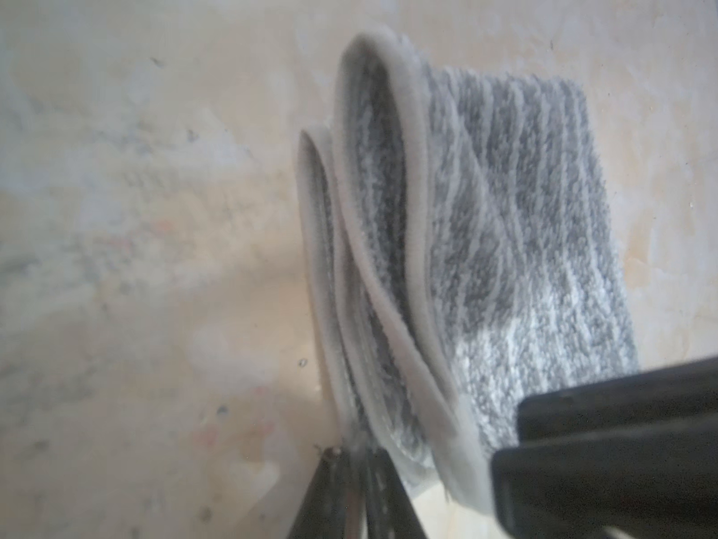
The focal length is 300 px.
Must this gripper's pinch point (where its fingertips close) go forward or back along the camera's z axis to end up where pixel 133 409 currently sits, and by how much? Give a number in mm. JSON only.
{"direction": "back", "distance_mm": 26}

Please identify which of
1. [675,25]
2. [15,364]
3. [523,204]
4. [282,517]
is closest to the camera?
[15,364]

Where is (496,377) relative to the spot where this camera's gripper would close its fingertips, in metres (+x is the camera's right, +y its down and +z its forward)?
(0.051, -0.019, 0.008)

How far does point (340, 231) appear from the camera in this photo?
0.086 m

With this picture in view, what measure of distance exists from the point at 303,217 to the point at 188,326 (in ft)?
0.137

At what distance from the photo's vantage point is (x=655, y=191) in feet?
0.719

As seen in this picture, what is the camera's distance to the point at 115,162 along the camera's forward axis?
0.070 metres

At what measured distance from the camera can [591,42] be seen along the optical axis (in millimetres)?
187

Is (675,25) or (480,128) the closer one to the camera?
(480,128)

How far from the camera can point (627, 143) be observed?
203 mm

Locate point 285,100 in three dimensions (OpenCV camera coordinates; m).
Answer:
(-0.023, -0.048, 0.092)

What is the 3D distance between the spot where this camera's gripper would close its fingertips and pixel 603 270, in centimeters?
12.1

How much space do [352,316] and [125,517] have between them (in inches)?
2.76

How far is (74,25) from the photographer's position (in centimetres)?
6.7

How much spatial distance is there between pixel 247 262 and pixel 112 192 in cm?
3.5

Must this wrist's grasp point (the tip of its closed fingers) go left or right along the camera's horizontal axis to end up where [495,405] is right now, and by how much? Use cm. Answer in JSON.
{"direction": "right", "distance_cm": 5.0}

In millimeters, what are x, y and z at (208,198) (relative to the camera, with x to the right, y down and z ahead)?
(-41, -18, 79)

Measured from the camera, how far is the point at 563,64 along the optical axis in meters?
0.171

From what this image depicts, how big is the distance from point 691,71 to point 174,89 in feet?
1.267

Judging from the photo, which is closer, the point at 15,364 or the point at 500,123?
the point at 15,364

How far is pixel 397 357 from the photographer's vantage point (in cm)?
8.5

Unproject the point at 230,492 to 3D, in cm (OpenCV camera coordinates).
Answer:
(-3.5, 5.6, 7.7)

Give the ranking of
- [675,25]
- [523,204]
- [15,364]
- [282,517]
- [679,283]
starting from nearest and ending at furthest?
[15,364]
[282,517]
[523,204]
[679,283]
[675,25]

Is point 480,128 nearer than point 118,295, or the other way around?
point 118,295

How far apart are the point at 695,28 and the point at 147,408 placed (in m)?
0.454

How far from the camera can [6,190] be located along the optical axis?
6.0 cm

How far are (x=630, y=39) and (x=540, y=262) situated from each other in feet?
0.688
